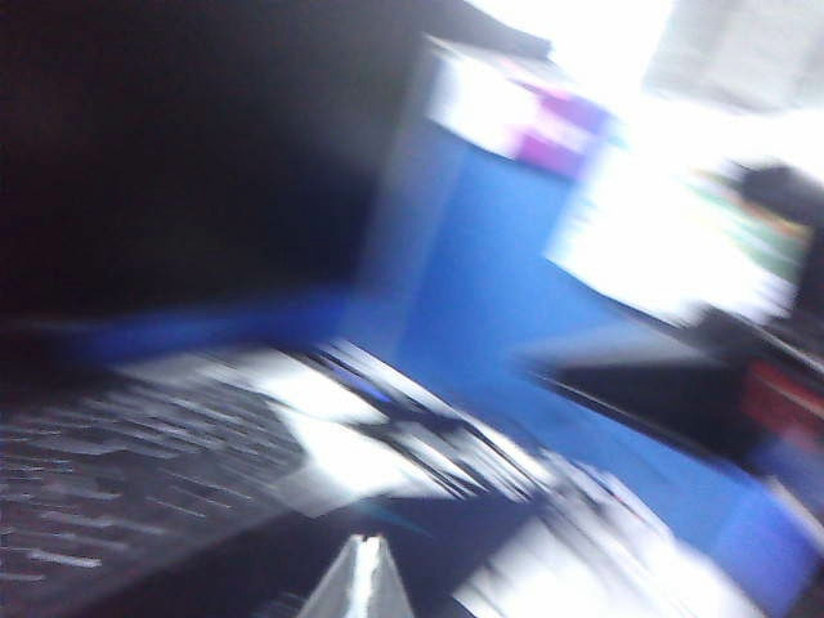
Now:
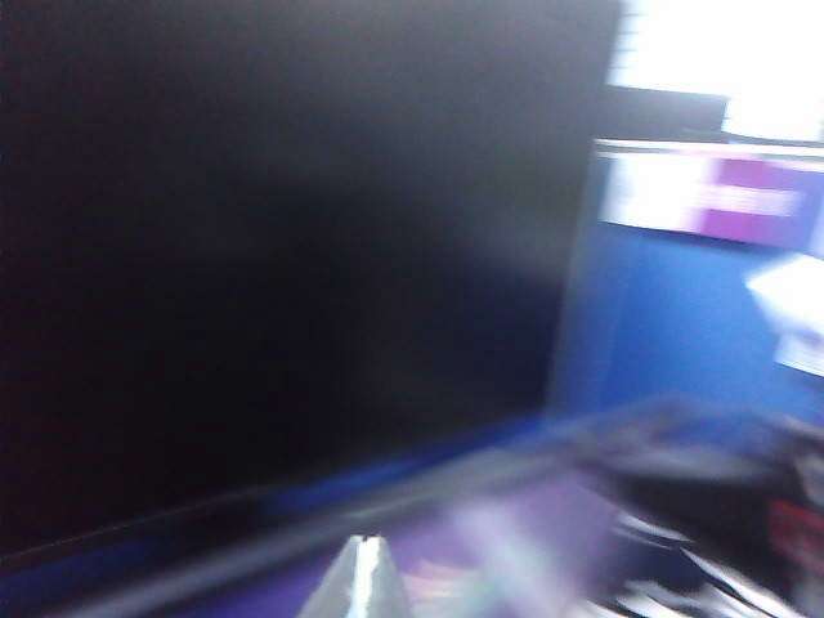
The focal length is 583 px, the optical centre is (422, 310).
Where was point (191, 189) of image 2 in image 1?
out of view
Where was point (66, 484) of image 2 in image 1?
out of view
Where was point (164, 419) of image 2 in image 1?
out of view
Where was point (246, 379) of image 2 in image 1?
[32, 198]
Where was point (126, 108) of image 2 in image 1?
out of view
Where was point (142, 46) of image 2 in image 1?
out of view
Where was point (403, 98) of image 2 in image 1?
out of view
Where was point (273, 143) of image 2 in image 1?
out of view
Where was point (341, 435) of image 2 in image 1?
[139, 276]
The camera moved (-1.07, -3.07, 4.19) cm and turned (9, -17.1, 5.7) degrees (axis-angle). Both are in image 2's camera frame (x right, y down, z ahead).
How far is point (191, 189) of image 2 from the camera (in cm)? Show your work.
Match in image 1: out of view, so can't triangulate
Depth: about 30.2 cm
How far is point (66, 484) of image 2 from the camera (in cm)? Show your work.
Match in image 1: out of view, so can't triangulate
Depth: about 31.3 cm
